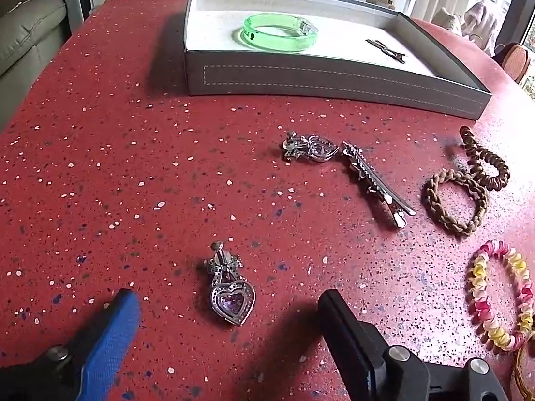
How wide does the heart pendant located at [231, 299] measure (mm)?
19

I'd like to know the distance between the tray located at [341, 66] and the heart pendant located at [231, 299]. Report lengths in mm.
173

